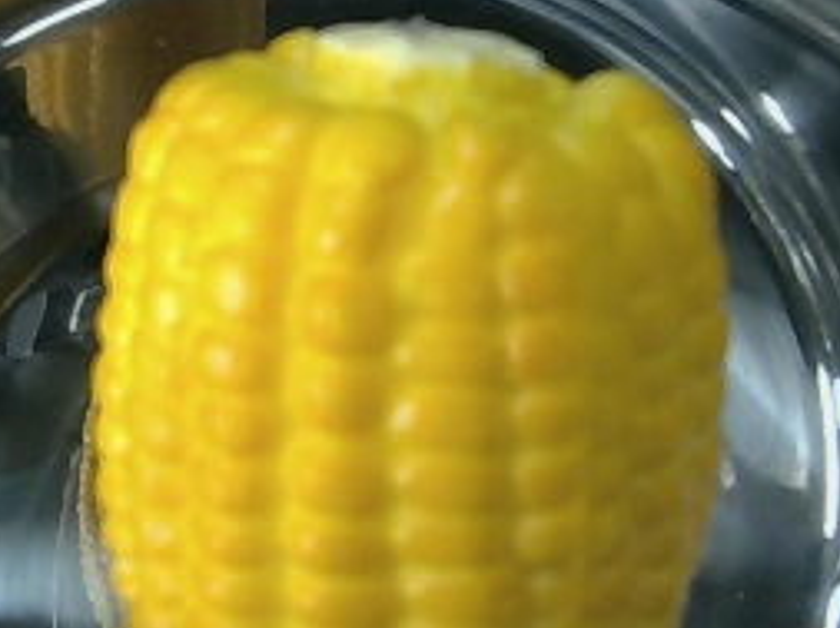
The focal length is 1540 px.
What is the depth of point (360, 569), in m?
0.113
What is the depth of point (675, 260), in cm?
11.7
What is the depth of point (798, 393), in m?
0.249
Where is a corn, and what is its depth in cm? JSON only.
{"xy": [413, 320], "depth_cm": 11.0}
